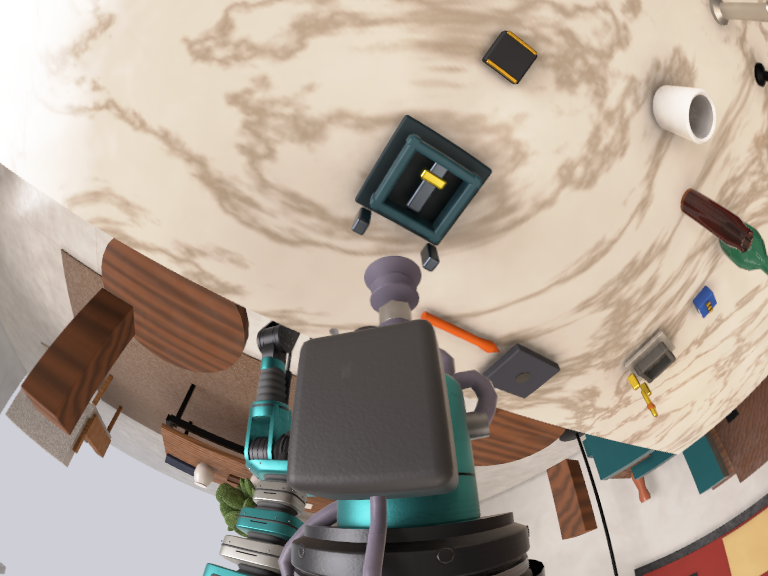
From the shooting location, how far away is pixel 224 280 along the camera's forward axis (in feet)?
0.80

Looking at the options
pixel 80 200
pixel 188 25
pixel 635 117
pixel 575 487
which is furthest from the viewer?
pixel 575 487

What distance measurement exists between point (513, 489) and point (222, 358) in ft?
12.57

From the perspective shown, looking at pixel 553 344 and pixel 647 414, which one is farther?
pixel 647 414

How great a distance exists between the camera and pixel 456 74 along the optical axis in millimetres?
153

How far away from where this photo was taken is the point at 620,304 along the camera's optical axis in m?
0.25

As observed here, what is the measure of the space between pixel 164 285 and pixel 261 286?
0.38 meters

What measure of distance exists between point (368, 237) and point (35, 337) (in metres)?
4.33

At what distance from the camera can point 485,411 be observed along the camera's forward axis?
8.4 centimetres

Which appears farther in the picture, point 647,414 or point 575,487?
point 575,487

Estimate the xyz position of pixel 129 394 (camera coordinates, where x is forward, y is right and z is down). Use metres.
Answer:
(2.160, -2.420, 1.013)

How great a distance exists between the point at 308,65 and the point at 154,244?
0.20m

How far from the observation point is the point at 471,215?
20.7 centimetres

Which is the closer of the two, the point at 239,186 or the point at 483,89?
the point at 483,89

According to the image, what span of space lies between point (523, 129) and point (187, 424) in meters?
2.24

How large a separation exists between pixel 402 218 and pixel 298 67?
0.12 metres

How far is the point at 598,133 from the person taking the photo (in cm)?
16.3

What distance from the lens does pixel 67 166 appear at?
0.17 meters

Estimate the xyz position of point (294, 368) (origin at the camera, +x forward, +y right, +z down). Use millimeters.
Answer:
(1736, -523, 470)

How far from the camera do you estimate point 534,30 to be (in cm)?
13.0

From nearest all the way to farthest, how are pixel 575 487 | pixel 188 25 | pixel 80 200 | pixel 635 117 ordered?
pixel 188 25
pixel 635 117
pixel 80 200
pixel 575 487

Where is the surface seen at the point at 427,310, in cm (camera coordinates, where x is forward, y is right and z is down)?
(25.6, 3.6, 1.9)

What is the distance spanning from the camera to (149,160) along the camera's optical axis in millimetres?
180
